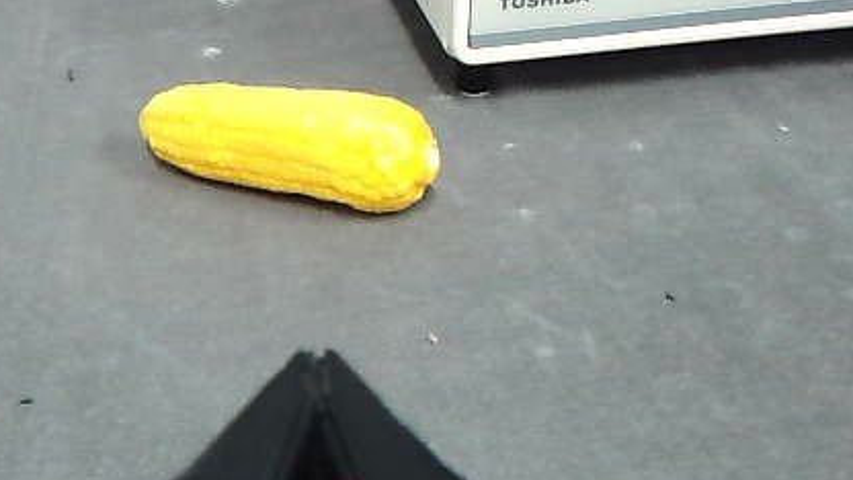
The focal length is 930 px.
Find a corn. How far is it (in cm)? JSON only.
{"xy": [290, 144], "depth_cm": 36.4}
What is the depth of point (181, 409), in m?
0.289
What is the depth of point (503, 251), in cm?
34.8
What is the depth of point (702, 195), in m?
0.373
